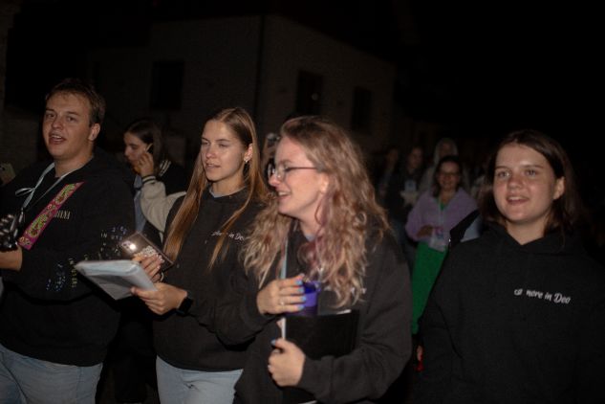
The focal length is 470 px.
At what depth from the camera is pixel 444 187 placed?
6238mm

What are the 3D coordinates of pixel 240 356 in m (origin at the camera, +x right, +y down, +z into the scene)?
(-0.36, 0.88, 2.69)

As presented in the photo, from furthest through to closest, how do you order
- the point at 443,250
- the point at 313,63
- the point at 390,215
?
the point at 313,63
the point at 390,215
the point at 443,250

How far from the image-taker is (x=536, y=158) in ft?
8.02

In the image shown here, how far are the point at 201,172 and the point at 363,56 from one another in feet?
57.9

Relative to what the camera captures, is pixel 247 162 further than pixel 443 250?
No

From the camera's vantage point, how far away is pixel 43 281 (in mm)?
2467

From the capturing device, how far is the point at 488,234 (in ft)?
8.55

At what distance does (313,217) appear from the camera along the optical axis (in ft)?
7.07

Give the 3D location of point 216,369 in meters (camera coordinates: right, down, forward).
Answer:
(-0.48, 0.93, 2.63)

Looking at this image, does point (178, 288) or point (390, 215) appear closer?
point (178, 288)

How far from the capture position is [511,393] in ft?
7.25

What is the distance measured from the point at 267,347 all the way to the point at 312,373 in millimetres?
384

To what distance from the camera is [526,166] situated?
8.05ft

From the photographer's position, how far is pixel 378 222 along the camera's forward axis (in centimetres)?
216

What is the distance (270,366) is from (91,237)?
135 cm

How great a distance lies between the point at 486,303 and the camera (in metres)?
2.36

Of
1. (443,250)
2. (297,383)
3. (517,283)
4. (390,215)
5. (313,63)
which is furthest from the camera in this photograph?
(313,63)

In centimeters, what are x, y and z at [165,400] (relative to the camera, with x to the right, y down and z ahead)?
(-82, 119, 282)

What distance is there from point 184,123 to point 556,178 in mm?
15923

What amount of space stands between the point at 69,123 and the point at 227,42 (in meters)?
14.1

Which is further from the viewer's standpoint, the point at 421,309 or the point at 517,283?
the point at 421,309

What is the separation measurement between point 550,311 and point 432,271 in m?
3.92
